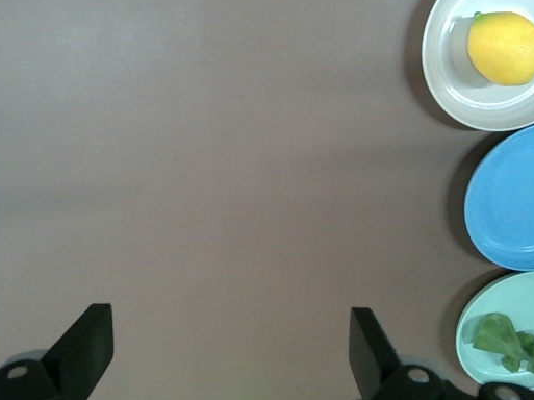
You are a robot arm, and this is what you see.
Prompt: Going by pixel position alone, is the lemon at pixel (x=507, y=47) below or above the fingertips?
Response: above

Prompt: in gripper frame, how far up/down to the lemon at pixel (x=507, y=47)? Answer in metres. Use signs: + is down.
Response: -0.170

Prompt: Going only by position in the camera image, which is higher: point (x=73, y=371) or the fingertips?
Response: the fingertips

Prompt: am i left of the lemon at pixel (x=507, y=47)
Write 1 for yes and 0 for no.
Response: 1

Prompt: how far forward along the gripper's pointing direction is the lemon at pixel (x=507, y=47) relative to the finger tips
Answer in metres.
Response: 0.261

